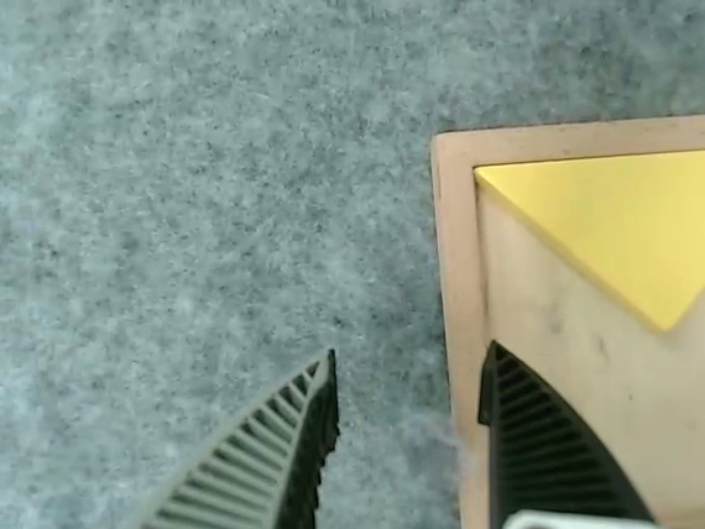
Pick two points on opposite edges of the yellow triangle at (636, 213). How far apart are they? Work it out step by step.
Real span ≈ 4.5 cm
Edge pixels: (633, 156), (644, 320)
Apparent span = √((644 − 633)² + (320 − 156)²) = 164 px
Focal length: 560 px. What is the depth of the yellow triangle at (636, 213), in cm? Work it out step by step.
Distance = focal length × real span ÷ apparent span = 560 × 4.5 ÷ 164 = 15.4 cm
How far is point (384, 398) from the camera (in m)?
0.158
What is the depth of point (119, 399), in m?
0.158
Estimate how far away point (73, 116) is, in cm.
16.0
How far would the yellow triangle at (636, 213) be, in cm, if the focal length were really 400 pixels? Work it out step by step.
Distance = focal length × real span ÷ apparent span = 400 × 4.5 ÷ 164 = 11.0 cm
